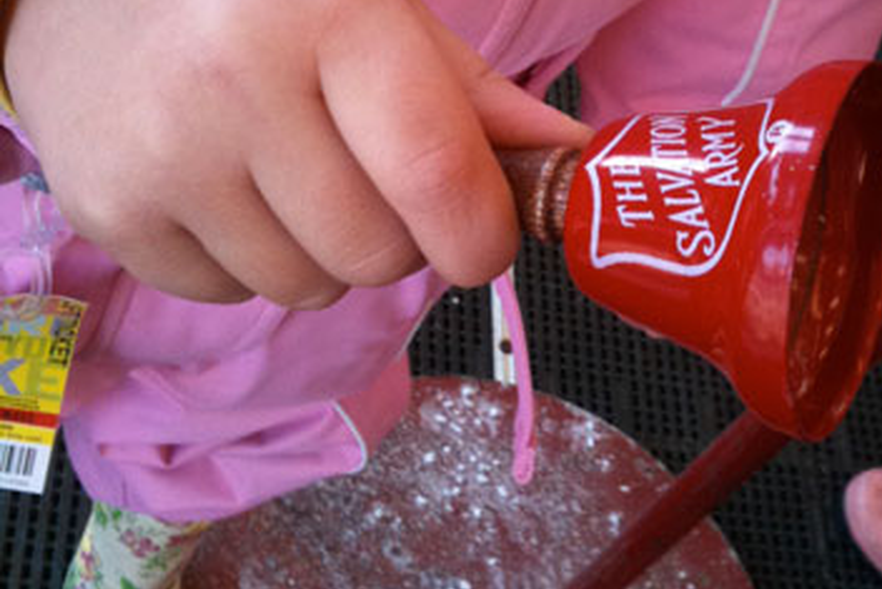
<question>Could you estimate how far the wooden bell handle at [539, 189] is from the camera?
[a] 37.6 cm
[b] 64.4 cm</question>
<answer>a</answer>
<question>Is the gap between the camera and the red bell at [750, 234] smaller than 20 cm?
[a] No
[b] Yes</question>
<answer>a</answer>
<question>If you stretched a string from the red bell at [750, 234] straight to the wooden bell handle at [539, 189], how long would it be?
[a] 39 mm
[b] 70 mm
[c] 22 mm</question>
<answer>a</answer>
